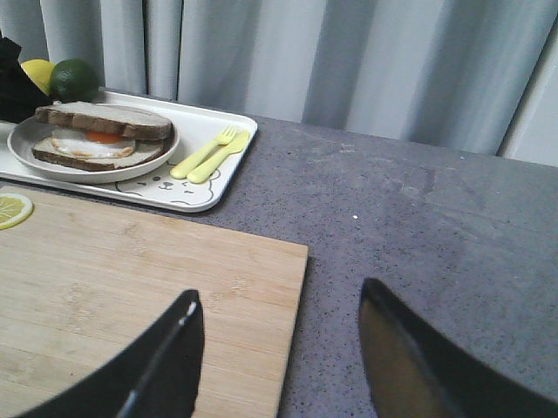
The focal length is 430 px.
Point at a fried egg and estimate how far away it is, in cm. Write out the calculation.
Position in the image: (71, 143)
Edge pixels: (51, 139), (131, 153)
Size in the image = √((131 − 51)² + (153 − 139)²) = 81 px
True size ≈ 9.5 cm
Depth = focal length × true size ÷ size in the image = 430 × 9.5 ÷ 81 = 50.4 cm
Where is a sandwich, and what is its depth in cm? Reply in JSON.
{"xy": [93, 137], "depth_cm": 52.3}
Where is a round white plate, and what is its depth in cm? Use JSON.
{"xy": [30, 131], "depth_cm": 54.6}
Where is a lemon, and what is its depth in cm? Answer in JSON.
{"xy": [16, 206], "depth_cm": 42.0}
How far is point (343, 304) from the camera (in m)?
0.385
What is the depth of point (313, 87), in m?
0.708
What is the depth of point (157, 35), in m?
0.694
